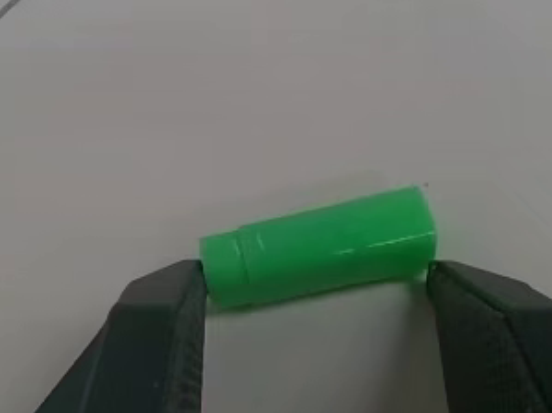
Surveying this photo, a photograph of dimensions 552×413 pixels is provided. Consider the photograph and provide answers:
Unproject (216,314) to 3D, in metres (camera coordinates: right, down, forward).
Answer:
(-0.008, 0.015, 0.103)

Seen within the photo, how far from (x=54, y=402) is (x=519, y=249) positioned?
0.067 meters

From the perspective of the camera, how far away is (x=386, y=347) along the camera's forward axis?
9.9 centimetres

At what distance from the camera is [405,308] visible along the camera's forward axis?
102mm

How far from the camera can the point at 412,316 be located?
10.1 centimetres

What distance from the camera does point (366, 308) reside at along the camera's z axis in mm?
103

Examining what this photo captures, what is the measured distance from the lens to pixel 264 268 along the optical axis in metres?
0.100

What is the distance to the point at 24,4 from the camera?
0.151m

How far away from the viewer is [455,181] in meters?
0.113

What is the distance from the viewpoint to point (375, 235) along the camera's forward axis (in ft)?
0.329

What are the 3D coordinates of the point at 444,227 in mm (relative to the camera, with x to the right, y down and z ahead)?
(25, 3, 109)

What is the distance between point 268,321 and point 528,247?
3.8cm

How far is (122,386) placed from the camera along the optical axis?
7.4cm

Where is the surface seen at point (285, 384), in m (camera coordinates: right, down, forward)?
(0.001, 0.024, 0.096)
